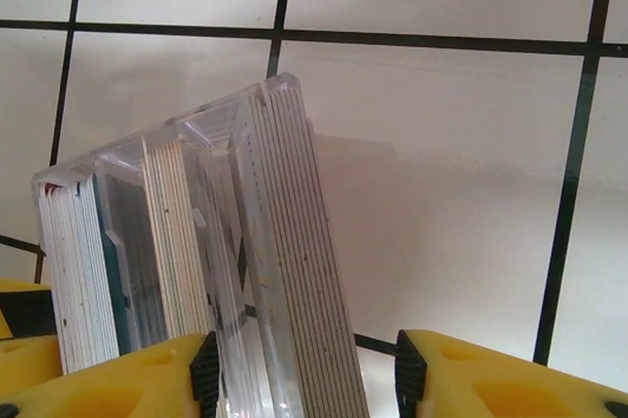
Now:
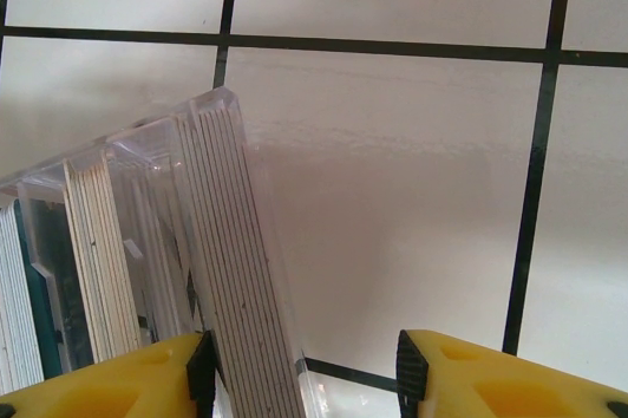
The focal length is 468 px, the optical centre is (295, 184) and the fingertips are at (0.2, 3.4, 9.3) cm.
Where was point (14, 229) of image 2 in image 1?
[92, 200]
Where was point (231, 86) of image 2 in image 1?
[294, 72]
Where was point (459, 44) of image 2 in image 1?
[501, 38]
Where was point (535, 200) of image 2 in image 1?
[573, 189]
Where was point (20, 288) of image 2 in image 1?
[97, 252]
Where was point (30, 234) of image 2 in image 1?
[105, 205]
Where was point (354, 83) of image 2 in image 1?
[400, 74]
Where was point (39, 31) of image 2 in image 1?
[106, 26]
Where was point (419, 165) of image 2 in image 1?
[460, 153]
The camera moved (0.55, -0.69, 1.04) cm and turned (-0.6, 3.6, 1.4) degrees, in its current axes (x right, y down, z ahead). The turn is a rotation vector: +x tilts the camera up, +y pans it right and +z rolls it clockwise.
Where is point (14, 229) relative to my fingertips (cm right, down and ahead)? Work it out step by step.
In image 1: (92, 200)
Lens distortion: small
Without the rotation = (92, 200) rotated by (0.6, -3.6, -1.4) degrees = (57, 201)
Shift in x = 57 − 14 = 43 px
Pixels from centre = 57 − 295 = -238 px
Depth = (focal length × move right − pixels from centre × move ahead) ÷ shift = (468 × 0.55 − (-238) × 1.04) ÷ 43 = (257.4 − (-247.52)) ÷ 43 = 504.92 ÷ 43 = 11.7 cm
Right of the camera = (x − centre x) × depth ÷ focal length = (14 − 295) × 11.7 ÷ 468 = -7.0 cm
Down from the camera = (y − centre y) × depth ÷ focal length = (229 − 184) × 11.7 ÷ 468 = 1.1 cm
From the fingertips = (right, down, depth) − fingertips = (-7.0, 1.1, 11.7) − (0.2, 3.4, 9.3) = (-7.2, -2.3, 2.4) cm
Between the fingers? no
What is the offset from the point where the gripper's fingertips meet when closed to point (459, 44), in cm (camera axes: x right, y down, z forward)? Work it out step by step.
In image 1: (501, 38)
Lens distortion: small
Without the rotation = (501, 38) rotated by (0.6, -3.6, -1.4) degrees = (464, 32)
Shift in y = 32 − 44 = -12 px
Pixels from centre = 32 − 184 = -152 px
Depth = (focal length × move down − pixels from centre × move ahead) ÷ shift = (468 × (-0.69) − (-152) × 1.04) ÷ (-12) = (-322.92 − (-158.08)) ÷ (-12) = -164.84 ÷ (-12) = 13.7 cm
Right of the camera = (x − centre x) × depth ÷ focal length = (459 − 295) × 13.7 ÷ 468 = 4.8 cm
Down from the camera = (y − centre y) × depth ÷ focal length = (44 − 184) × 13.7 ÷ 468 = -4.1 cm
From the fingertips = (right, down, depth) − fingertips = (4.8, -4.1, 13.7) − (0.2, 3.4, 9.3) = (4.6, -7.5, 4.4) cm
Between the fingers? no
